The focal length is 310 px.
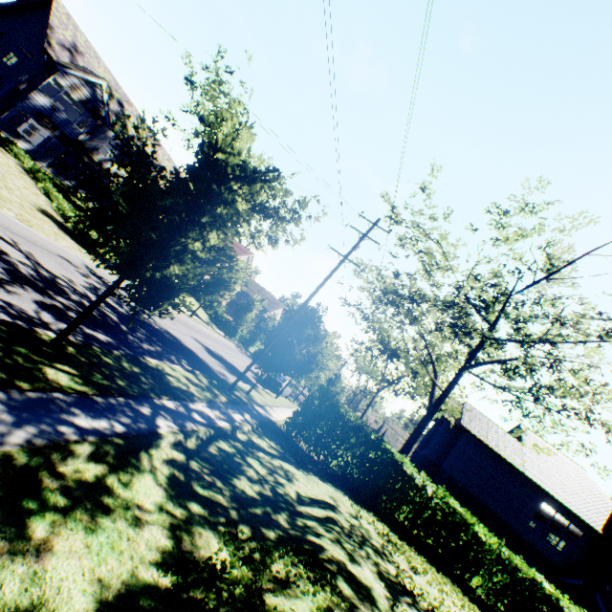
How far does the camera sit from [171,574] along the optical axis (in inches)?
157

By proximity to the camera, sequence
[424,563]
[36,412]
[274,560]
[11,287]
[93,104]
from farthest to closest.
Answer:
[93,104], [424,563], [11,287], [274,560], [36,412]

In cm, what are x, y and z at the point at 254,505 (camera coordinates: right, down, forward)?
(-119, 465, 713)

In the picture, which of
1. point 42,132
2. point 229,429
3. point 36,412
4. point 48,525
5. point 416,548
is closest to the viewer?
point 48,525

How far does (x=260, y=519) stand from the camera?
6.71m

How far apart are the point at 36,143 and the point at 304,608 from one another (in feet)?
154

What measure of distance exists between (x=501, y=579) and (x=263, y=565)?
1361 cm

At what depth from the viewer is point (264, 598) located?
436cm

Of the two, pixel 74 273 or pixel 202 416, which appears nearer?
pixel 202 416

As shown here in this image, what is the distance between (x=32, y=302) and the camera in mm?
7707

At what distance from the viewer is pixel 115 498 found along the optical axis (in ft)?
14.6

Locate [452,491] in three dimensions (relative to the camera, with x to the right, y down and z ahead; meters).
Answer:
(10.61, 13.45, 22.12)

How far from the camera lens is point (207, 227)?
20.2 feet

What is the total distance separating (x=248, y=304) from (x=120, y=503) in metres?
32.1

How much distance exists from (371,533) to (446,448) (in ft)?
52.8

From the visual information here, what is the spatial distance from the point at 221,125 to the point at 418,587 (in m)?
37.2

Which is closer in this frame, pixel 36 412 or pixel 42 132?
pixel 36 412

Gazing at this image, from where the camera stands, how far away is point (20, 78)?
74.9 feet

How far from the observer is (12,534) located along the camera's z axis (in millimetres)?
3129

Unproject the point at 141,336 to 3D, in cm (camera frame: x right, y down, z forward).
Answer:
(-654, 119, 1213)

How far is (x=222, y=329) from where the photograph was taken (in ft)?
129

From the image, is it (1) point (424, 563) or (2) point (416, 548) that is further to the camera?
(2) point (416, 548)

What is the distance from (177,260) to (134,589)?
211 inches
